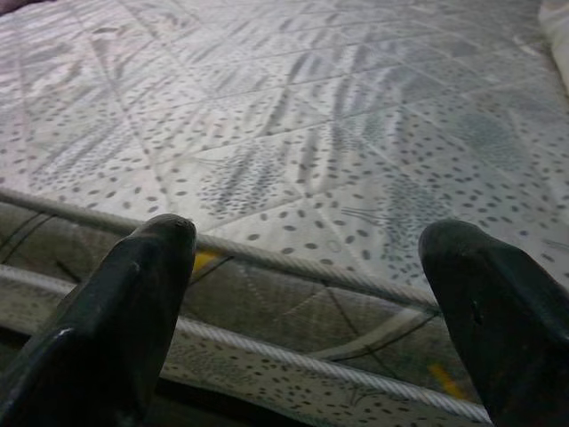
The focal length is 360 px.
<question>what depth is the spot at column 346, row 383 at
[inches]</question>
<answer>Its depth is about 10.3 in.</answer>
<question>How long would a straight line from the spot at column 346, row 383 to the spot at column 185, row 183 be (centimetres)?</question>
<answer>I get 20.0 cm.</answer>
